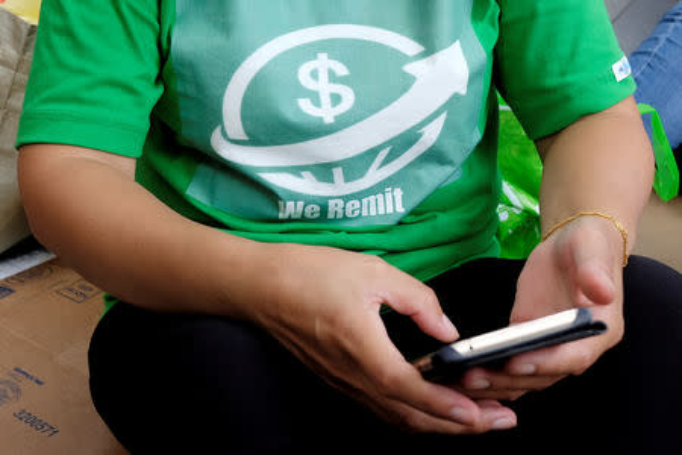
closer: pixel 340,225 or the smartphone	the smartphone
farther one between the black phone case and the gold bracelet	the gold bracelet
pixel 158,375 camera depth	78.2 cm
pixel 578,387 depth estimate	82.7 cm
